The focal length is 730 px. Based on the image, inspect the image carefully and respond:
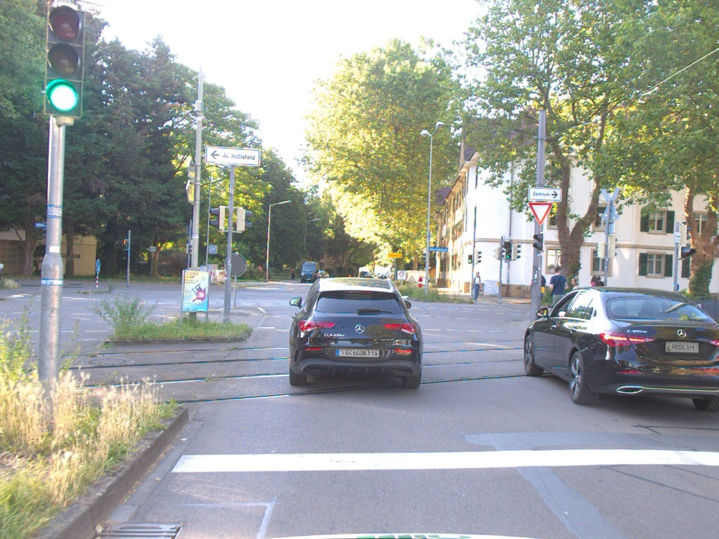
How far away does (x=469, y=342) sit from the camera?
16.6m

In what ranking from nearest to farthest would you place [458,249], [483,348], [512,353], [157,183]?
1. [512,353]
2. [483,348]
3. [157,183]
4. [458,249]

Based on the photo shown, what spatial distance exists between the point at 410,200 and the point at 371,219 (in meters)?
12.1

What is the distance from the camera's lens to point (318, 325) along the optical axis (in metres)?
8.90

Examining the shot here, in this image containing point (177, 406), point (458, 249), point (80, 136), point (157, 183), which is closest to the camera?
point (177, 406)

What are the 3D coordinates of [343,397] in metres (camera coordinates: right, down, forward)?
(-0.20, 1.51, 9.00)

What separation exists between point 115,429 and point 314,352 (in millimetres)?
3347

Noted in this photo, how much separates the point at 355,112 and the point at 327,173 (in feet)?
23.5

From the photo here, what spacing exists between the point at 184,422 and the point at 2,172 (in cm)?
4530

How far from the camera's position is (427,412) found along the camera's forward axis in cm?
800

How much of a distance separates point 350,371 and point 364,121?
48.5m

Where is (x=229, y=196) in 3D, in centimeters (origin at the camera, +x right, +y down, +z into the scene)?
(-1176, -629, 6582)

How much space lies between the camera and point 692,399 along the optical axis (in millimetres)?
7912

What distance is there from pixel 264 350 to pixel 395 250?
4697 cm

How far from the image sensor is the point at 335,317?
877cm

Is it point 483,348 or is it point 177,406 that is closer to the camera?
point 177,406

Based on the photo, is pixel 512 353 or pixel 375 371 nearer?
pixel 375 371

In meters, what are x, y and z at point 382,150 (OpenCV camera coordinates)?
(1.73, -8.54, 54.44)

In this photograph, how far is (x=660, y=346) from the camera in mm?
7824

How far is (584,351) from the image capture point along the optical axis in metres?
9.03

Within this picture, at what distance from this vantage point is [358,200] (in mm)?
62362

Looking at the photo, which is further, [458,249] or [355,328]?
[458,249]

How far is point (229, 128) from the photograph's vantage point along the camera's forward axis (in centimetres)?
5933
